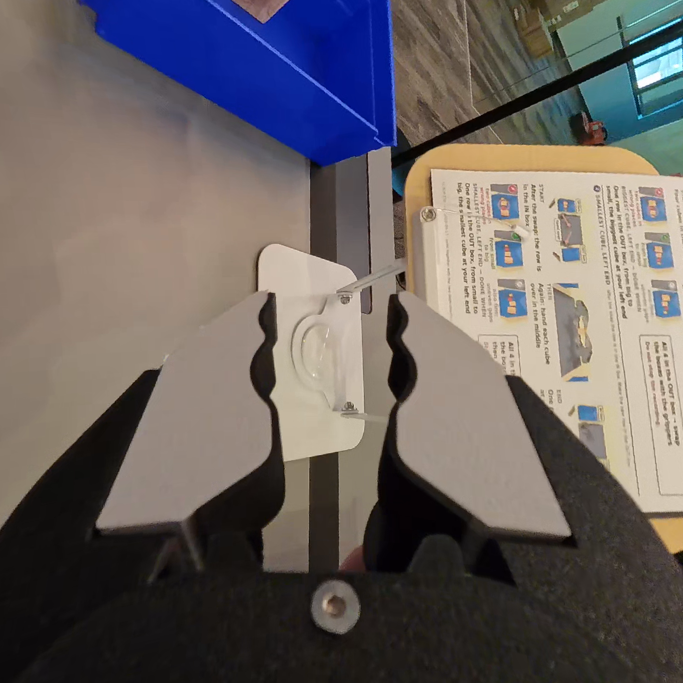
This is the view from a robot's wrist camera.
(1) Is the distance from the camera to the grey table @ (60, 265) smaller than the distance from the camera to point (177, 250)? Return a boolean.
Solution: True
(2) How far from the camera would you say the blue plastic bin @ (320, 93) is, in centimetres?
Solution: That's 36.2 cm.
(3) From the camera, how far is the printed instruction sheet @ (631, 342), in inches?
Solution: Estimated at 13.3 in.
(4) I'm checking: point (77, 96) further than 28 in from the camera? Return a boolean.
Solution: False
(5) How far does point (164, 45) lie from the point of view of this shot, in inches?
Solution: It's roughly 12.4 in from the lens.
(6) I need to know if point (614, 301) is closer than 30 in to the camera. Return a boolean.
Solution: True
